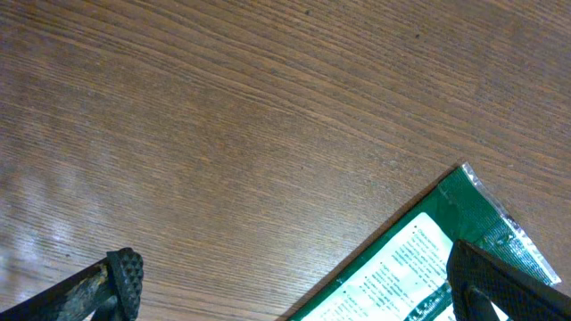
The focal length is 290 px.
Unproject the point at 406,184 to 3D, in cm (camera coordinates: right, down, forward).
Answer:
(8.5, 1.6, 20.4)

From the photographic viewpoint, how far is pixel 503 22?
18.1 cm

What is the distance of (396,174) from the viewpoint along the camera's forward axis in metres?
0.201

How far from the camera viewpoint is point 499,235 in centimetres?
21.7

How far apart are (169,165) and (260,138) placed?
0.062 m

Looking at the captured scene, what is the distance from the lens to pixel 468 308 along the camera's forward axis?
8.1 cm

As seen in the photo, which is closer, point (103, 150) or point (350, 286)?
point (103, 150)

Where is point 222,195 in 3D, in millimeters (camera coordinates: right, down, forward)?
(-43, 23, 195)

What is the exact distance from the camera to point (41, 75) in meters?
0.167

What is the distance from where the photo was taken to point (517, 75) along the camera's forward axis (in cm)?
19.0

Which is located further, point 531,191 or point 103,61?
point 531,191

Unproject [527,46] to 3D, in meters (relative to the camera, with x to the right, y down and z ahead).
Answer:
(0.157, -0.075, 0.187)

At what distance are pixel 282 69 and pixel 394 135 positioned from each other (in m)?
0.086

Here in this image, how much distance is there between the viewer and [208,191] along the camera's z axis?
0.193 m

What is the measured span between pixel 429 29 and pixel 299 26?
0.082 m

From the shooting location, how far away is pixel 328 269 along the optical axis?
216 mm

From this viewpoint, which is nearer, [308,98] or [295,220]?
[308,98]

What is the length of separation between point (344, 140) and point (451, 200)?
0.092 metres

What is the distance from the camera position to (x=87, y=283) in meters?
0.072

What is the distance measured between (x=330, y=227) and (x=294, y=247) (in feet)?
0.096

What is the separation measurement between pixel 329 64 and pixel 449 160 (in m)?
0.108
